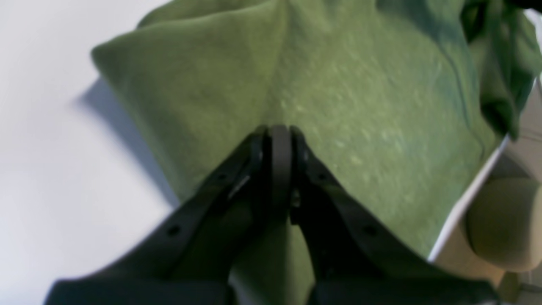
What's the depth to the spot at 61,51?
0.113 meters.
Please report the distance between the lens and the spot at 16,237.
0.110 meters.
Roughly how far is the spot at 20,171 from the spot at 88,144 in the actual scene?
0.031 meters.
Between the spot at 16,237 and the spot at 11,184, how far is it?
0.026 meters.
What distance separates the spot at 11,184 from the camera?
0.108 meters.
Work out how far the spot at 20,171 is from the camera's viewpoint.
0.110 meters.
